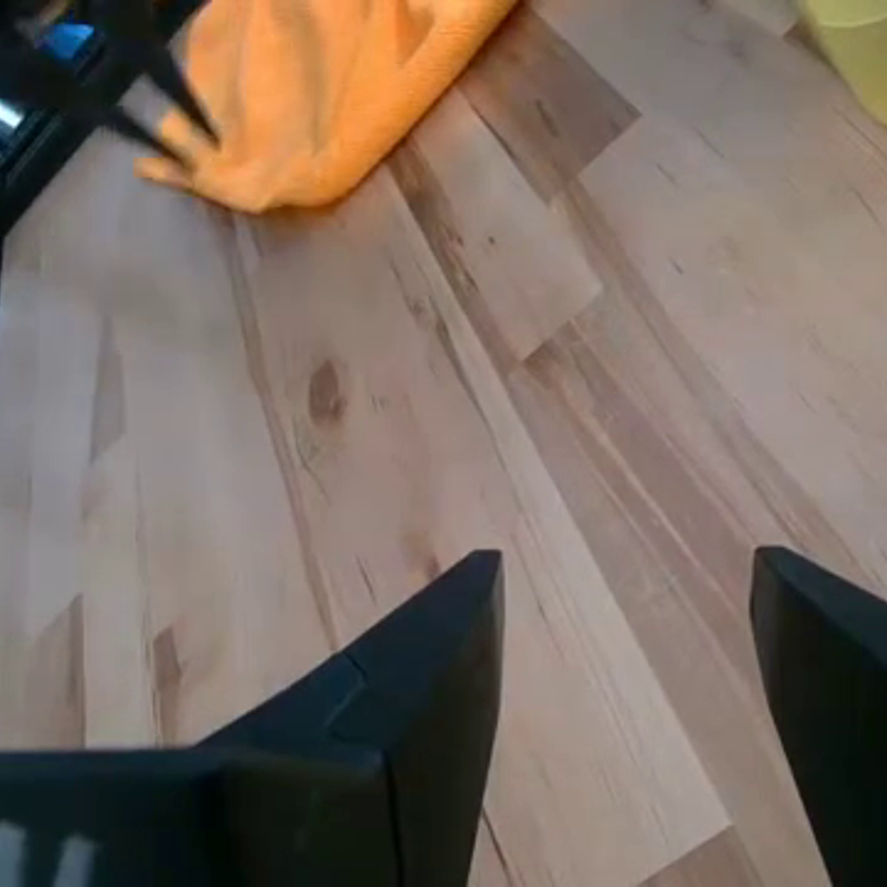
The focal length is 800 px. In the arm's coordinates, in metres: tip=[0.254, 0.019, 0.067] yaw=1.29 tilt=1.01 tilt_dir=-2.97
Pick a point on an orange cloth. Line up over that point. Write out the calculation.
Orange cloth: pixel (319, 75)
Where the gripper would land: (829, 690)
Error right in the picture ≈ -0.171 m
Error up in the picture ≈ 0.282 m
Picture right, in the arm's axes = (cos(yaw), sin(yaw)) = (cos(1.29), sin(1.29)) = (0.277, 0.961)
Picture up, in the arm's axes = (-sin(yaw), cos(yaw)) = (-0.961, 0.277)
Move = error right · picture right + error up · picture up = -0.171 · (0.277, 0.961) + 0.282 · (-0.961, 0.277) = (-0.318, -0.086) m
Target = tip + move = (0.254, 0.019) + (-0.318, -0.086) = (-0.064, -0.067) m
Distance to move = √((-0.318)² + (-0.086)²) = 0.329 m
Lined up to begin with (within 0.02 m)? 0.329 ≥ 0.02, so no
